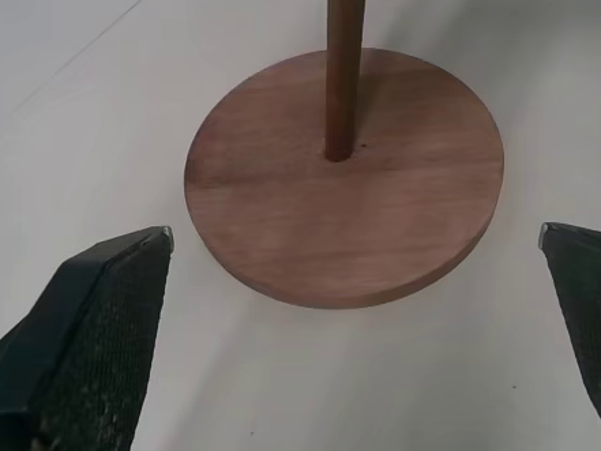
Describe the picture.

A round brown wooden base with a pole rising from it sits on a white surface, with dark gripper fingers at the left and right edges.

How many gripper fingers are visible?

Two gripper fingers are visible.

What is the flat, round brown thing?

A wooden stand base.

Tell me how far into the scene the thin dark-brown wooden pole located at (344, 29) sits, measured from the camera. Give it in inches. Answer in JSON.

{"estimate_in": 6.7}

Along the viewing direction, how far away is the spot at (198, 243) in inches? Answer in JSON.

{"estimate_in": 8.8}

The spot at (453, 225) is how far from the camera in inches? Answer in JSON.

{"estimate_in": 8.0}

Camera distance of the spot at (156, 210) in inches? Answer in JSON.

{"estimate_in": 9.3}

